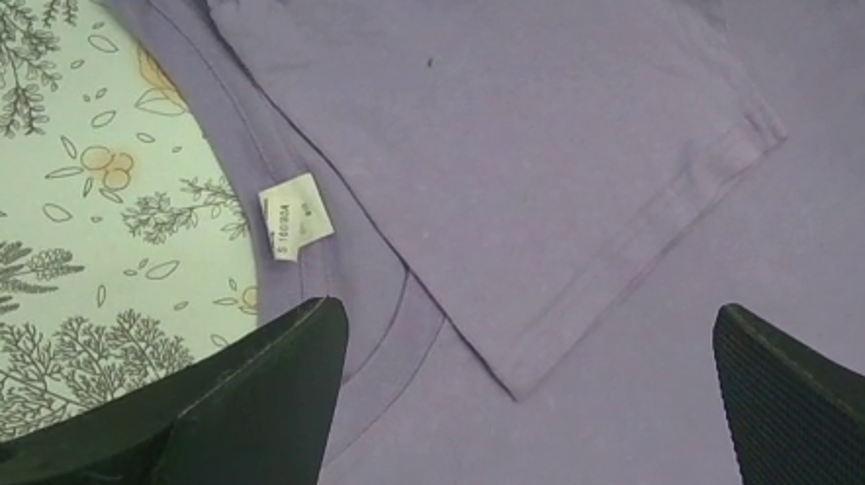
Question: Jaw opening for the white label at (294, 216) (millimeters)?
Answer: 23 mm.

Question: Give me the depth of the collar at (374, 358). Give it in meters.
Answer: 0.292 m.

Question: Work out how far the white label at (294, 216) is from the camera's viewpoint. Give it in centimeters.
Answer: 28.5 cm.

